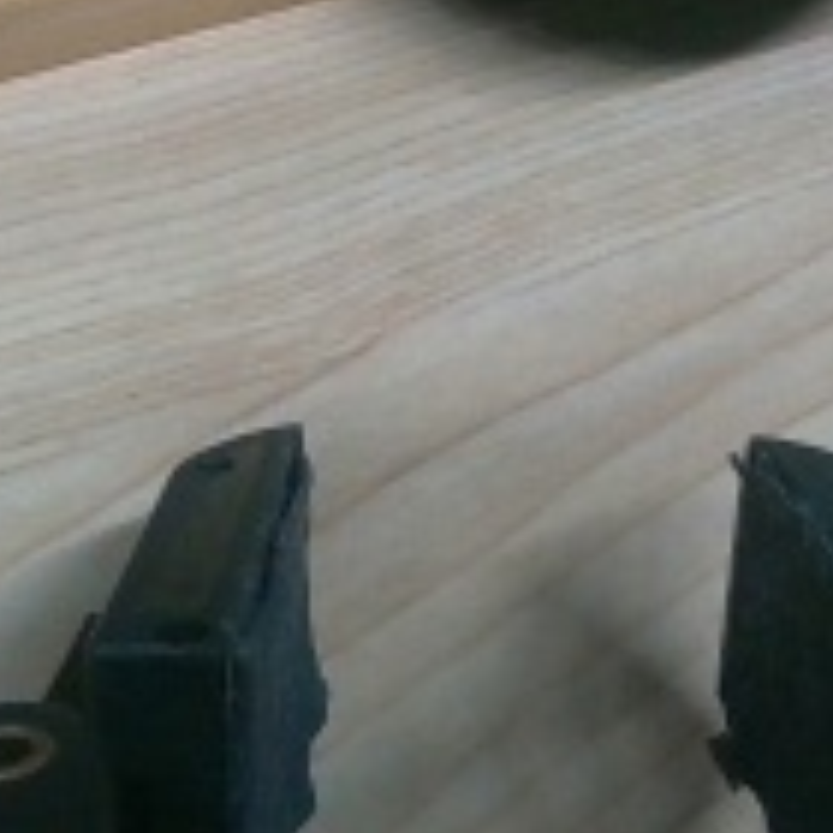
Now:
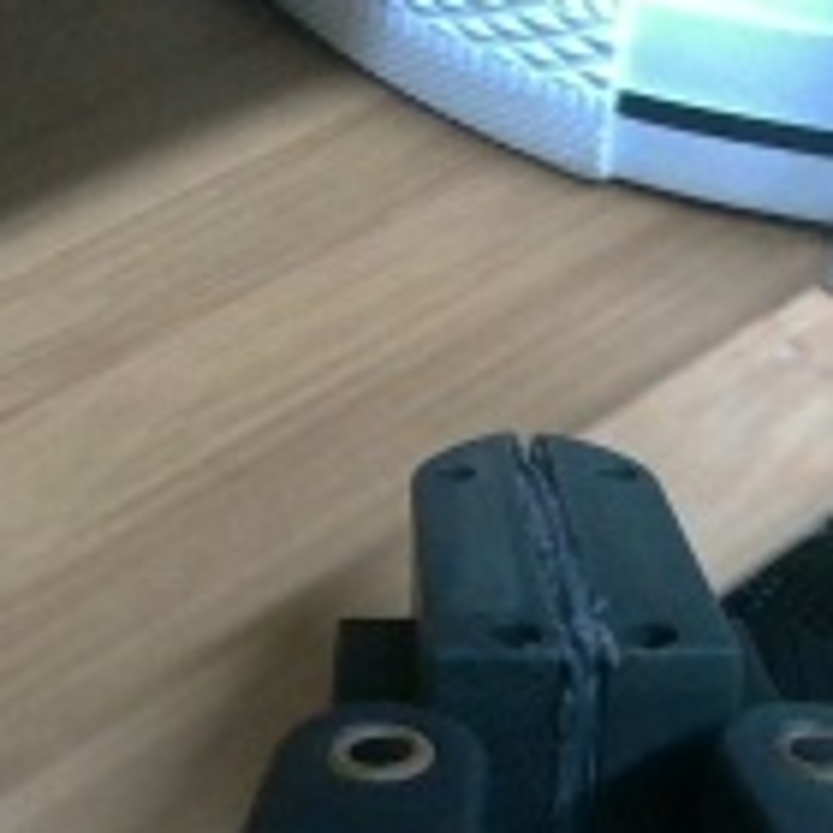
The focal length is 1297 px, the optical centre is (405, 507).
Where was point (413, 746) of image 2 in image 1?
on the gripper
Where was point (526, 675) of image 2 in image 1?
on the gripper
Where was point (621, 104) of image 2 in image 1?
out of view
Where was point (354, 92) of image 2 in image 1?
out of view
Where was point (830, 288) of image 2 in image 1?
out of view
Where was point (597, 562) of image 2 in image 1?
on the gripper
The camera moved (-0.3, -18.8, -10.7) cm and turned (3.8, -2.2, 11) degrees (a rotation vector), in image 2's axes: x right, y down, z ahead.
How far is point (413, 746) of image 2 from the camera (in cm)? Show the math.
Match in image 1: it moves with the camera, so can't triangulate
Depth ~ 7.4 cm
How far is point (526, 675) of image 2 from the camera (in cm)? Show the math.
Match in image 1: it moves with the camera, so can't triangulate
Depth ~ 7.7 cm
